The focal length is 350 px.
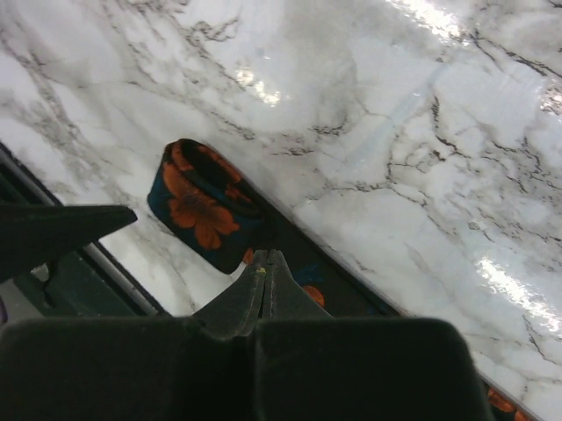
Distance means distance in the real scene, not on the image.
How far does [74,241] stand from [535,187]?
0.674 ft

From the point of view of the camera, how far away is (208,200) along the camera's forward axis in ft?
0.581

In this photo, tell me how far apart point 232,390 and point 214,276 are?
7.75 inches

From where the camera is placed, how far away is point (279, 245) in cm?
19.8

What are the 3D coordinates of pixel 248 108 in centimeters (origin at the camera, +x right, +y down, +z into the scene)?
(-1.9, -5.8, 19.2)

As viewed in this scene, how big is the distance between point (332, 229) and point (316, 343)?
0.537 feet

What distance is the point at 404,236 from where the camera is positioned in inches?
6.98

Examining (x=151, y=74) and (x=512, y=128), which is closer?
(x=512, y=128)

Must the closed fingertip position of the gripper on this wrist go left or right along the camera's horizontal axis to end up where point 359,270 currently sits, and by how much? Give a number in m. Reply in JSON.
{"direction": "right", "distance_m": 0.049}

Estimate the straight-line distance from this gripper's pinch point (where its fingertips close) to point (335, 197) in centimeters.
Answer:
5.8

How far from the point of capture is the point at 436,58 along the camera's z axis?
0.479 ft

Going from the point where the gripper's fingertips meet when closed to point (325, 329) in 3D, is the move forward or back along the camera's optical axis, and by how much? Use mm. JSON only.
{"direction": "back", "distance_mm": 116}

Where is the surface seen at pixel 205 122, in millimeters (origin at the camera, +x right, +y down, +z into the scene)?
(-47, -54, 208)

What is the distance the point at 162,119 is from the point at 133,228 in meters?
0.096

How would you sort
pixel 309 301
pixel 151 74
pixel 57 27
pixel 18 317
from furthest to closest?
pixel 18 317
pixel 57 27
pixel 151 74
pixel 309 301

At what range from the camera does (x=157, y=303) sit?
0.953 feet

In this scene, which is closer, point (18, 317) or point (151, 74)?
point (151, 74)

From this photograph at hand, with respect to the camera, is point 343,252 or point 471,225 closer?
point 471,225

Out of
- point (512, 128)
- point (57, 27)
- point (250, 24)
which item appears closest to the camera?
point (512, 128)

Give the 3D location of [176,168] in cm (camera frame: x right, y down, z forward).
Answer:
(-5.7, -2.3, 18.2)

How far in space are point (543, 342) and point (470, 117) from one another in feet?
0.375

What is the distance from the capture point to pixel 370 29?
0.153m

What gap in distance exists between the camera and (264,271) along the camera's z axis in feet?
0.382

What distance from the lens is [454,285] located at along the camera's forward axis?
0.572ft

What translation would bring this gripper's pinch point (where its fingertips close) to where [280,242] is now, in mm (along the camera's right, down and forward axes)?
(4, -2, 49)

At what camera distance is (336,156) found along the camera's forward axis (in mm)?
179

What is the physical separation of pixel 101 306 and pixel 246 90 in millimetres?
260
